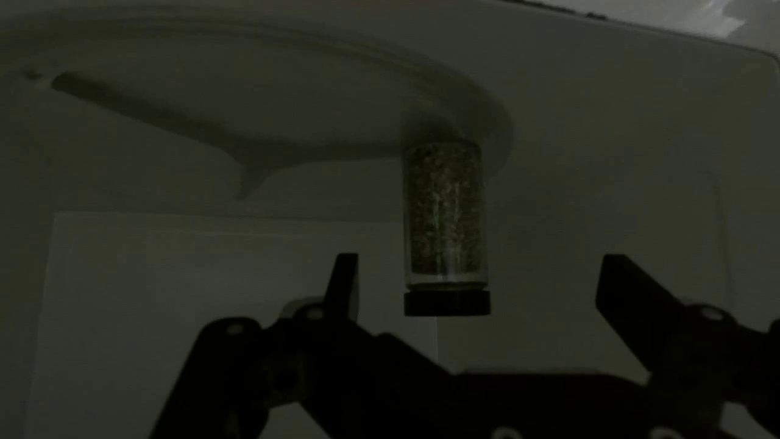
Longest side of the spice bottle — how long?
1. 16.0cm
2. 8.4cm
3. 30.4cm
2
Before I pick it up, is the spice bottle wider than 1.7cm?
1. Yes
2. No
1
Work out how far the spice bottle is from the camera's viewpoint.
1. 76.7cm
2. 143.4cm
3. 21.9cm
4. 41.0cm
3
